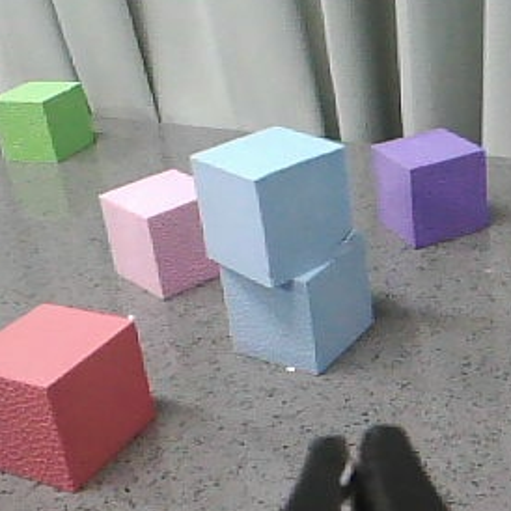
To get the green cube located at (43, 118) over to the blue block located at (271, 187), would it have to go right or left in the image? Right.
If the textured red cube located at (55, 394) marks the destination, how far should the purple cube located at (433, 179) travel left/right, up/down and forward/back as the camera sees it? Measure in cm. 18.9 cm left, 11.2 cm down, 20.3 cm back.
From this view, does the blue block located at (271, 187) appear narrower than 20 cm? Yes.
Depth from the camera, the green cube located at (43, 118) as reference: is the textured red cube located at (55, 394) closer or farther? Closer.
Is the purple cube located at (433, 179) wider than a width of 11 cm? No.
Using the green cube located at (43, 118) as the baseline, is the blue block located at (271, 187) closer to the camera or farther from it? Closer.
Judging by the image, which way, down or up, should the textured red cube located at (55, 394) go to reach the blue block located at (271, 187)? Up.
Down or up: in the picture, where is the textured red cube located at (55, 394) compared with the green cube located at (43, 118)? Down.
